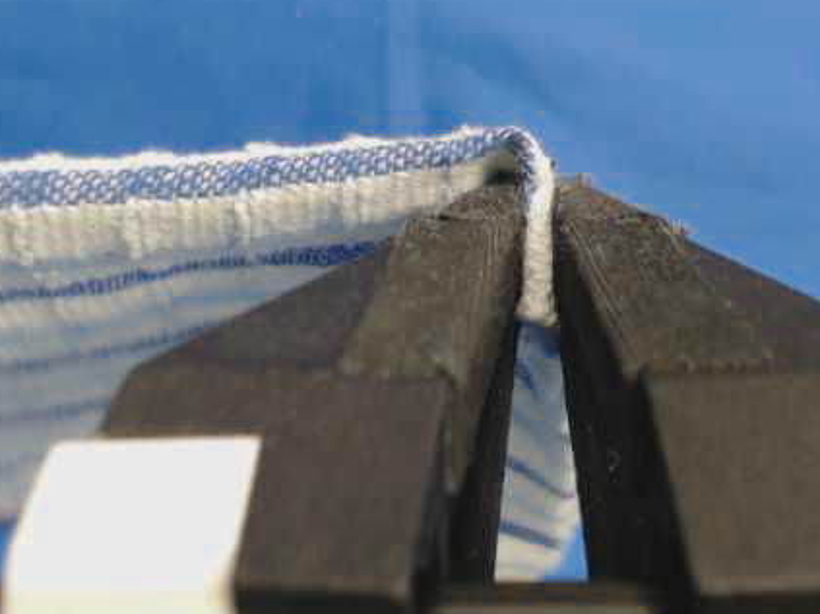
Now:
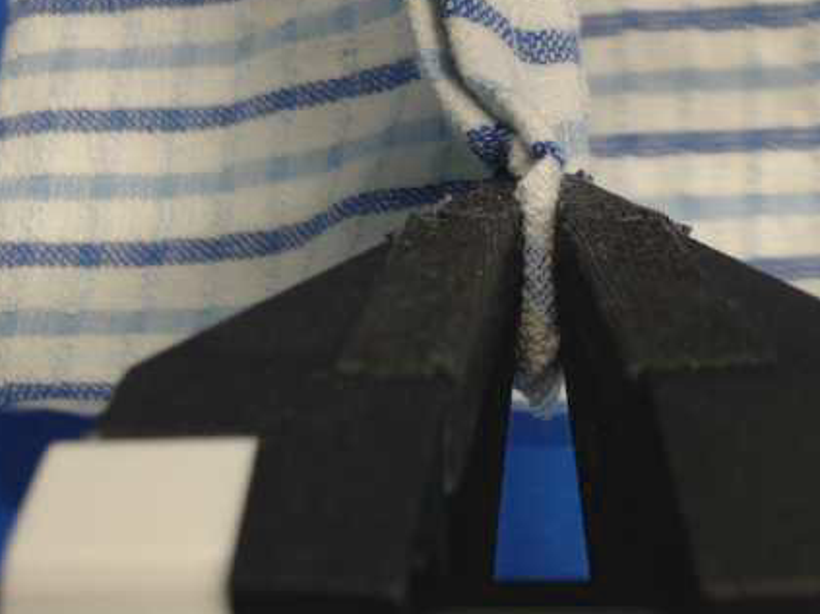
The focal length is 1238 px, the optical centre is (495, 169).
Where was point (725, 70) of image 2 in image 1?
out of view
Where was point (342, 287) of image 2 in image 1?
on the gripper
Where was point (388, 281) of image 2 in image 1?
on the gripper
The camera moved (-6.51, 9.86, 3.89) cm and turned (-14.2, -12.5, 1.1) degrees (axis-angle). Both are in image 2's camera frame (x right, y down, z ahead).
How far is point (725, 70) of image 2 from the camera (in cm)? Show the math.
Match in image 1: out of view, so can't triangulate
Estimated depth ≈ 24.7 cm
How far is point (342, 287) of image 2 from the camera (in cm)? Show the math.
Match in image 1: it moves with the camera, so can't triangulate
Estimated depth ≈ 10.1 cm
